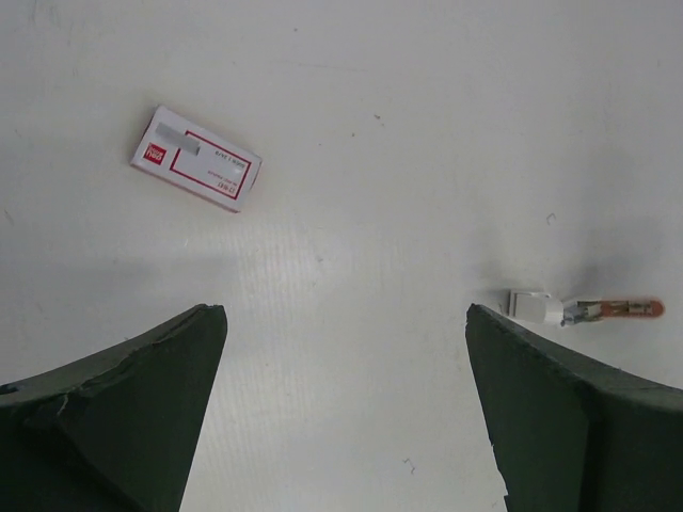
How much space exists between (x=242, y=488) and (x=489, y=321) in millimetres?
239

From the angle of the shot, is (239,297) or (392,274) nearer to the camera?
(239,297)

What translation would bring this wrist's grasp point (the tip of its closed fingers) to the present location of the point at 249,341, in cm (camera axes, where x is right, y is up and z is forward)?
(-6.3, -3.7, 13.4)

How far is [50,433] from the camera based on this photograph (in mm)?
64

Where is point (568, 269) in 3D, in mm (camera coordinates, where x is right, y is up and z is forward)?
(247, -10, 453)

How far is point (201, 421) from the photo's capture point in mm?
130

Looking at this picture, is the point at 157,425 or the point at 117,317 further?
the point at 117,317

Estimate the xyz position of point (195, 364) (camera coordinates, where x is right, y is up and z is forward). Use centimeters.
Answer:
(-4.3, -3.1, 12.4)

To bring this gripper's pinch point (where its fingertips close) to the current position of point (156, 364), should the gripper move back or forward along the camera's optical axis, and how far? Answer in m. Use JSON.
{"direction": "back", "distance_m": 0.051}

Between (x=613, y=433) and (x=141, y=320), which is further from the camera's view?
(x=141, y=320)

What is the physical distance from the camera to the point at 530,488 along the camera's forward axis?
0.096 meters

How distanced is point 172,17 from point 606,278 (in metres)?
0.508

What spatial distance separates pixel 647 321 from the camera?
21.22 inches

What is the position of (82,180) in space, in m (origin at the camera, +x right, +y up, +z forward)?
(-0.146, 0.045, 0.233)

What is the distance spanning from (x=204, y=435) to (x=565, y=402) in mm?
248

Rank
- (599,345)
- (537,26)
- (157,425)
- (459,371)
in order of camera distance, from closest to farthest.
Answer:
(157,425), (459,371), (537,26), (599,345)

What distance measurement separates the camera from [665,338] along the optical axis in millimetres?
564

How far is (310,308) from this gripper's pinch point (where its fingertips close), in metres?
0.158

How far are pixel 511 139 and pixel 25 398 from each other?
0.423 metres

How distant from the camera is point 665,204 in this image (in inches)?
21.71

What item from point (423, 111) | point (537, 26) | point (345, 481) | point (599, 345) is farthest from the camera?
point (599, 345)

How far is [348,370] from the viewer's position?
1.058 ft

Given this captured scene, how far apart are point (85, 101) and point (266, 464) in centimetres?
25.7

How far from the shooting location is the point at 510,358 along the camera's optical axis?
0.107 m

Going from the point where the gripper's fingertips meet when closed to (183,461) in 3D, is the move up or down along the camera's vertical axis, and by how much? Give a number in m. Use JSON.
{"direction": "down", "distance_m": 0.038}

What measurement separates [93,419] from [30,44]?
0.776 ft

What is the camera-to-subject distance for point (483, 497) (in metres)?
0.402
